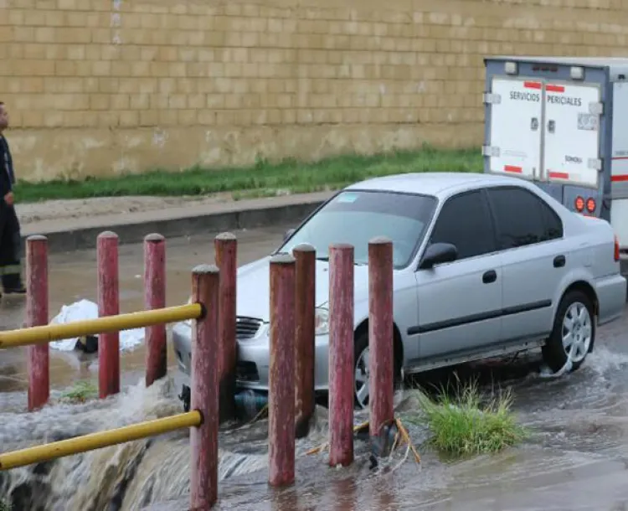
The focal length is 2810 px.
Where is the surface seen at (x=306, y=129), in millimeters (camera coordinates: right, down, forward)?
(-139, -2198, 48970)

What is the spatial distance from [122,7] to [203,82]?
304 centimetres

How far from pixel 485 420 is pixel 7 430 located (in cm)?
336

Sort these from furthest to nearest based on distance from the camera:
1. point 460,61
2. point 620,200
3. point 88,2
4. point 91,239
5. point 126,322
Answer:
point 460,61 > point 88,2 > point 91,239 > point 620,200 > point 126,322

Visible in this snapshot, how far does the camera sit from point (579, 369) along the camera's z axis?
21.4m

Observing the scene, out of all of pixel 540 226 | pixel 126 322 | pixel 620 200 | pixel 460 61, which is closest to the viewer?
pixel 126 322

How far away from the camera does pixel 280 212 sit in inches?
1541

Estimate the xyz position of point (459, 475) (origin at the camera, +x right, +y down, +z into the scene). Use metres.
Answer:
(0.73, 1.10, 14.09)

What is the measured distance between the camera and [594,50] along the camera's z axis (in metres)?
59.0

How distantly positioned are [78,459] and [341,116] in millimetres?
34203

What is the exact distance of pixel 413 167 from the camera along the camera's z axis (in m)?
48.8

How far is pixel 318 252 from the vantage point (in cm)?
1976

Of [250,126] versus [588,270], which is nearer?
[588,270]

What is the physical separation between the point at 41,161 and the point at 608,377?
21.8m

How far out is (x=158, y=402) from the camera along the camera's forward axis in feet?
57.4

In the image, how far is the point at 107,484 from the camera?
51.1ft

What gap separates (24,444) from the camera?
16759 mm

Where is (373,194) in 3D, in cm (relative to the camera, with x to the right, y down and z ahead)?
(43, -45, 2062)

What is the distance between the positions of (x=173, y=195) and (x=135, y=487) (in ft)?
87.6

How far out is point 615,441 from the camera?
15558 mm

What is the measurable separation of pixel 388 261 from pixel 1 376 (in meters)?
7.11

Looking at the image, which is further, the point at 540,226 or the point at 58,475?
the point at 540,226

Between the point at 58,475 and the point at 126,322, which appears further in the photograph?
the point at 58,475
